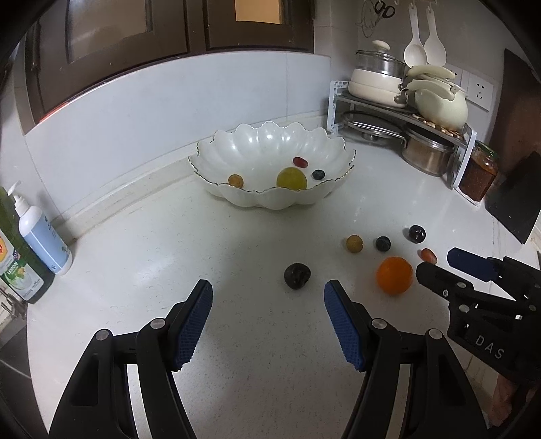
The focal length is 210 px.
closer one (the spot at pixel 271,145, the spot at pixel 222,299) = The spot at pixel 222,299
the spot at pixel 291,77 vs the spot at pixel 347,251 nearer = The spot at pixel 347,251
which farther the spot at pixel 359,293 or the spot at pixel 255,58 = The spot at pixel 255,58
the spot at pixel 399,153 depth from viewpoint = 20 inches
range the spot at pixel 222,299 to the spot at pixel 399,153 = 24 inches
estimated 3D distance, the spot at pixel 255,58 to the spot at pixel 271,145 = 9 inches
